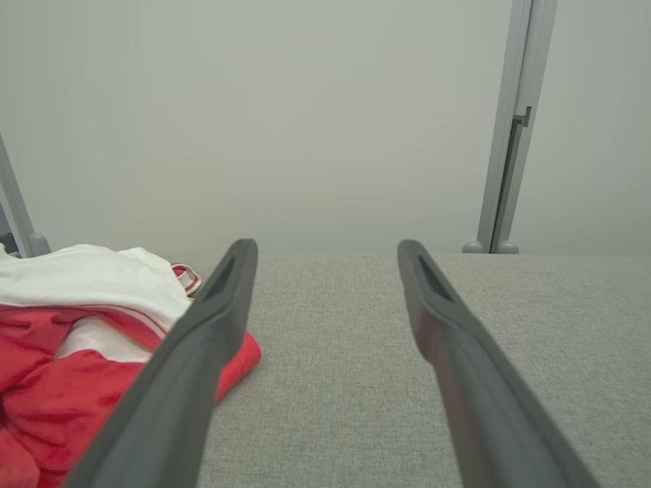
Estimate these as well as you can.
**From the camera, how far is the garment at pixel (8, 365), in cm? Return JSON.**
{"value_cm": 22.7}

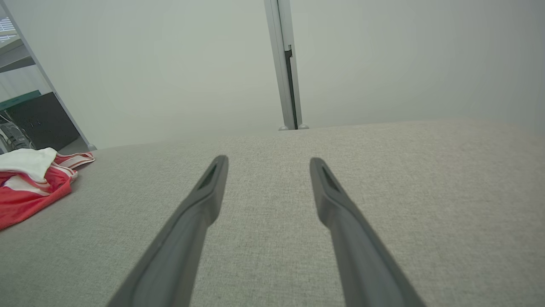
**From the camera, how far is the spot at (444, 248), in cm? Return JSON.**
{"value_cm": 17.4}

